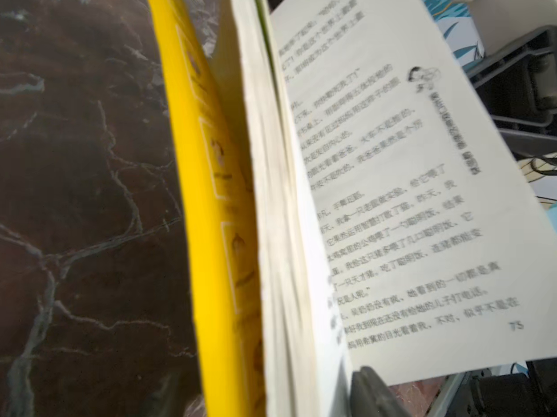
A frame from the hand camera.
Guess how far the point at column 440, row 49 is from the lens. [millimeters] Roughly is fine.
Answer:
154
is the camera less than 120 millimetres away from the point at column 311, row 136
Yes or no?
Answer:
No
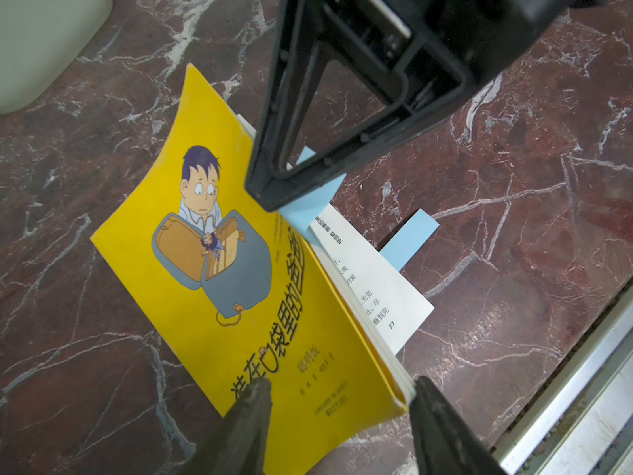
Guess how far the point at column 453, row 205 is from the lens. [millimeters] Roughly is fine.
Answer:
208
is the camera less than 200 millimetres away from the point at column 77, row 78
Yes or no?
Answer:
No
